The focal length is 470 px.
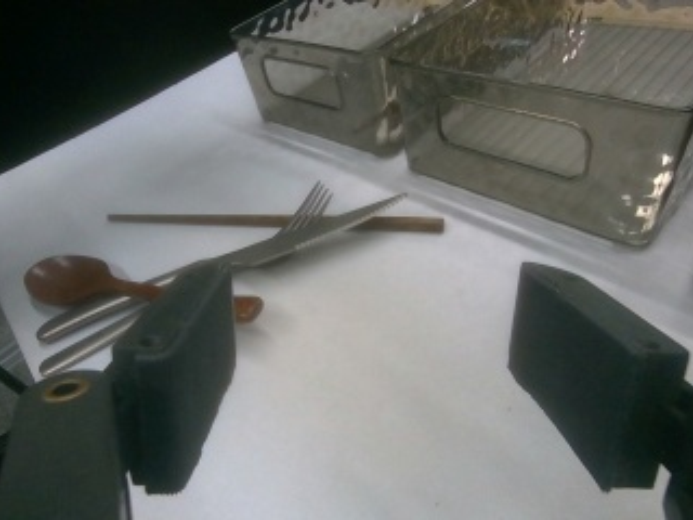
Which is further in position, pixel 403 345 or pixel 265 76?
pixel 265 76

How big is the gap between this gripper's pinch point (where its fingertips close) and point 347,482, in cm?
10.7

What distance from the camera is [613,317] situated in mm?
75

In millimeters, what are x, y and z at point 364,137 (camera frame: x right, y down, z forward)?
(13, -86, 333)

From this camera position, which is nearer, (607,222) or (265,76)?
(607,222)

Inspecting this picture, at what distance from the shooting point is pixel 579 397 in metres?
0.078

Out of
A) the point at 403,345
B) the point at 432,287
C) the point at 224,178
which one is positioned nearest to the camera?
the point at 403,345

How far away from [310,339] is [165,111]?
1.133 feet

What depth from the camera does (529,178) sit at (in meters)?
0.250

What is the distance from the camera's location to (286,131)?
39.2cm

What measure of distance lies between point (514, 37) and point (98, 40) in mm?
1031

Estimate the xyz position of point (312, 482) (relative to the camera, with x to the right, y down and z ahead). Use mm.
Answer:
(-13, 88, 186)

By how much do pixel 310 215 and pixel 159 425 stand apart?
0.235 metres

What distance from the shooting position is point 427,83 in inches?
10.14

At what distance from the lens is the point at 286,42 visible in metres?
0.324

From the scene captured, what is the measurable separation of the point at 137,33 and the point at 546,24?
101.8cm

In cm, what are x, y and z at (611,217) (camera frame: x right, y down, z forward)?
(12.7, -2.0, 23.0)

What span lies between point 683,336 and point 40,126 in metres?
1.272

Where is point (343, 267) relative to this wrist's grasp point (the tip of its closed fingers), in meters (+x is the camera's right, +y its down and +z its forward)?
(-0.007, -0.002, 0.154)

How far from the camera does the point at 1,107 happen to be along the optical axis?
101.1 centimetres

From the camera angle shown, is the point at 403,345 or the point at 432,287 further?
the point at 432,287

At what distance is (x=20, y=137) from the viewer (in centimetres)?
106.2

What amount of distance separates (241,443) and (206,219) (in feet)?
0.557

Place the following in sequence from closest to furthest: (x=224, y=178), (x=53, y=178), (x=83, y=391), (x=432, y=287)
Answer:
(x=83, y=391) → (x=432, y=287) → (x=224, y=178) → (x=53, y=178)

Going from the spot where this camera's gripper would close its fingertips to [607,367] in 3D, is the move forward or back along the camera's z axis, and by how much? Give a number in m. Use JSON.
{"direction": "back", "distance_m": 0.041}

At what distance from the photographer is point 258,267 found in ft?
0.921

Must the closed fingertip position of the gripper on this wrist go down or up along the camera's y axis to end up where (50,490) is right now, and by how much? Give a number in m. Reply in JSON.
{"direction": "down", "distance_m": 0.019}
